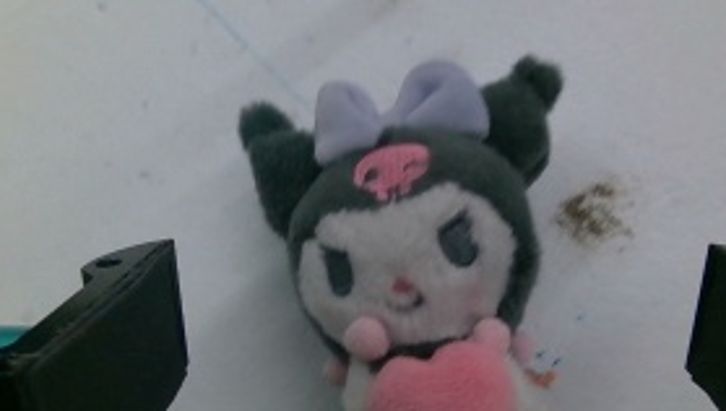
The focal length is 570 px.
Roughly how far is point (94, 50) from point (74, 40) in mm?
12

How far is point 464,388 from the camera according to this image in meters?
0.107

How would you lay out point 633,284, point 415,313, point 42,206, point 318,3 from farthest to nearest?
point 318,3 > point 42,206 > point 633,284 > point 415,313

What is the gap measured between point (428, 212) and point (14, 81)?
19.6 centimetres

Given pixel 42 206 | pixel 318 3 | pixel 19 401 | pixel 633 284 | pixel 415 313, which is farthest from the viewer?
pixel 318 3

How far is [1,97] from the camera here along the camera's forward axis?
0.230 m

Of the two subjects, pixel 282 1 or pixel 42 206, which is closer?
pixel 42 206

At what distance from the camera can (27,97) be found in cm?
22.8

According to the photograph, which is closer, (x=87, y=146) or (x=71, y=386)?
(x=71, y=386)

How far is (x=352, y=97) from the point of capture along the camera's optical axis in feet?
0.488

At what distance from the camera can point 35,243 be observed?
0.199 m

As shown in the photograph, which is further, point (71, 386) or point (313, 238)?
point (313, 238)

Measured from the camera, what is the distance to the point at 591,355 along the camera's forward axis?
15.6 centimetres

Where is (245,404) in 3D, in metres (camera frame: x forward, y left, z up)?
(0.164, 0.034, -0.059)

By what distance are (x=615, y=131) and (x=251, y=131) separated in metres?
0.117

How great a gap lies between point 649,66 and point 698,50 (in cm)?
1.8

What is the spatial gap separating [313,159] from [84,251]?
97mm

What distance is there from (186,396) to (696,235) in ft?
0.528

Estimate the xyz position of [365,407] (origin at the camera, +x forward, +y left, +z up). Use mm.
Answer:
(114, -1, -41)

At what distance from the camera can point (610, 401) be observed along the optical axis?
0.150 m

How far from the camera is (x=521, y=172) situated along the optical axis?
0.485ft

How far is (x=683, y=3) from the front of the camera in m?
0.201

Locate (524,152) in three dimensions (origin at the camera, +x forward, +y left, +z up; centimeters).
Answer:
(14.8, -4.3, 1.4)
